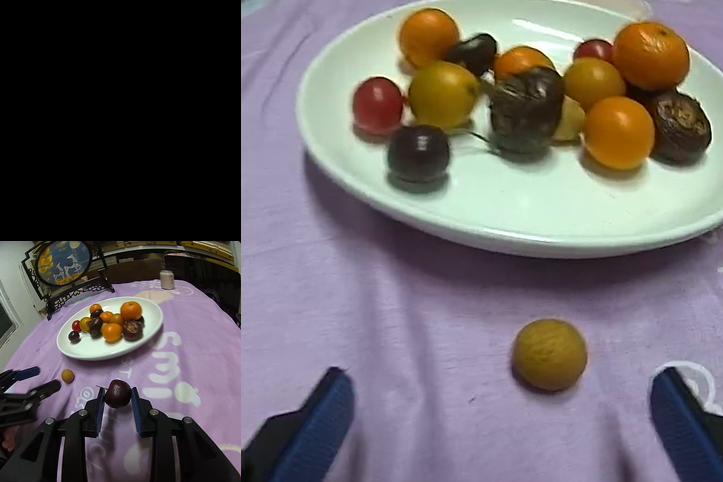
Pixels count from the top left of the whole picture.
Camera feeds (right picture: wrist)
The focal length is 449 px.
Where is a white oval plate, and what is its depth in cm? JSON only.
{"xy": [537, 219], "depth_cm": 19.5}
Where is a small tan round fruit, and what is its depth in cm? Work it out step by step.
Location: (549, 354)
Edge pixels: (510, 356), (587, 356)
Span in the image = 587 - 510 = 77 px
Physical span ~ 2.6 cm
Distance = focal length * physical span / span in the image = 449 * 2.6 / 77 = 15.2 cm
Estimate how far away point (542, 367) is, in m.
0.141
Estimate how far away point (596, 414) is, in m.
0.147
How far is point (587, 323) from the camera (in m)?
0.171
